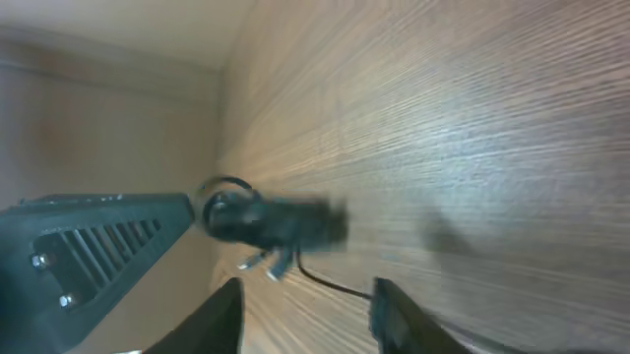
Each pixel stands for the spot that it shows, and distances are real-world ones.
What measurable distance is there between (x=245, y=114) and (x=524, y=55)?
0.561 meters

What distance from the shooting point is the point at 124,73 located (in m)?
0.845

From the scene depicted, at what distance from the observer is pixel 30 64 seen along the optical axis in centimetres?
76.0

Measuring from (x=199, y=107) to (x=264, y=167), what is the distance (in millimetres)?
478

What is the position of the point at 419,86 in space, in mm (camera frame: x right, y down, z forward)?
(83, -70, 246)

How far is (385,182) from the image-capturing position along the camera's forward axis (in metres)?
0.273

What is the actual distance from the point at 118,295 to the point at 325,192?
24.4 centimetres

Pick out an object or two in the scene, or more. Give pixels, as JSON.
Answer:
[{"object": "knot", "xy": [281, 222]}]

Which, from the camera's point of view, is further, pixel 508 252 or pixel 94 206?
pixel 508 252

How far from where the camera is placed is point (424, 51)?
0.243 meters

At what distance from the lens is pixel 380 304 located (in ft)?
0.288

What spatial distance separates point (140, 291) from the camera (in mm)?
808

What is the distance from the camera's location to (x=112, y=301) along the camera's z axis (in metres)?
0.143

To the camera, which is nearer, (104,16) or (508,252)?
(508,252)

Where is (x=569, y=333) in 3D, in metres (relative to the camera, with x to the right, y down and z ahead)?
(0.123, 0.075, 0.150)

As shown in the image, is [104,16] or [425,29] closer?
[425,29]

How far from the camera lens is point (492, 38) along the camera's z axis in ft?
0.639
